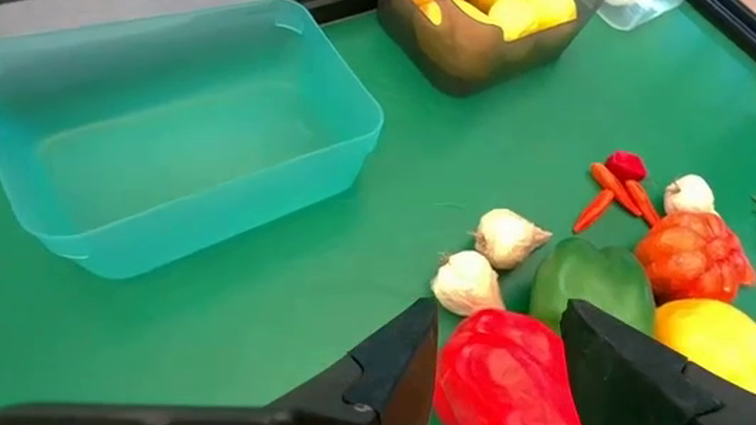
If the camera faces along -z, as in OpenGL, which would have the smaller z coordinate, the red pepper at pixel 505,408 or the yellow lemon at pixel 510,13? the yellow lemon
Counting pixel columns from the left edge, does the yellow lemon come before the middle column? no
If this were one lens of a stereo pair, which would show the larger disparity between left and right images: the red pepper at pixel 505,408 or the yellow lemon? the red pepper
